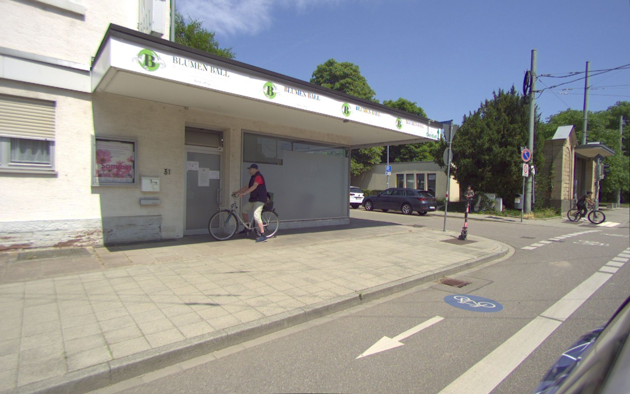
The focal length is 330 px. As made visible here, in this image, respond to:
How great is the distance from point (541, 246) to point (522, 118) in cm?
1300

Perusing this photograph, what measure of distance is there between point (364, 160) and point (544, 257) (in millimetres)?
23580

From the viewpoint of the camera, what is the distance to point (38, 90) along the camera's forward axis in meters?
6.04

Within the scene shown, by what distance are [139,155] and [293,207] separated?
4.48 meters

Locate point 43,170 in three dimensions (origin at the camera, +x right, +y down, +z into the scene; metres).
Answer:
(-5.08, -0.42, 6.20)

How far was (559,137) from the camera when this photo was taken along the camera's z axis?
19011mm

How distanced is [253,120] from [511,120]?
16971mm

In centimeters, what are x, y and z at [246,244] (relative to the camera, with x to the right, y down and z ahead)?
(-145, 110, 735)

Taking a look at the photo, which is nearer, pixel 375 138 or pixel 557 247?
pixel 557 247

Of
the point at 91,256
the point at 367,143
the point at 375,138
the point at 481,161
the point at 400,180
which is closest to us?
the point at 91,256

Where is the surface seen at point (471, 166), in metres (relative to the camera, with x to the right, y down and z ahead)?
(9.11, -1.45, 18.49)

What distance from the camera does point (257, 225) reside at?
7985mm

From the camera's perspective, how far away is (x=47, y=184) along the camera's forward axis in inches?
243

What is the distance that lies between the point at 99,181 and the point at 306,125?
554 cm

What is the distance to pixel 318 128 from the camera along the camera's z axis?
33.5 ft

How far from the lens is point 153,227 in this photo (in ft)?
24.2

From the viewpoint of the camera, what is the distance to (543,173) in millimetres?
19758

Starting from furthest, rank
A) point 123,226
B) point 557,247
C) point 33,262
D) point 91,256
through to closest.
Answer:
point 557,247 → point 123,226 → point 91,256 → point 33,262

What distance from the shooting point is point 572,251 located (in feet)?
26.9

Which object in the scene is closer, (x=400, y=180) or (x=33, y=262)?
(x=33, y=262)

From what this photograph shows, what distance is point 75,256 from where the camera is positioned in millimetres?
5708

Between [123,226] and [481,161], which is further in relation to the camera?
[481,161]

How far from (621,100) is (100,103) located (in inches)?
2455
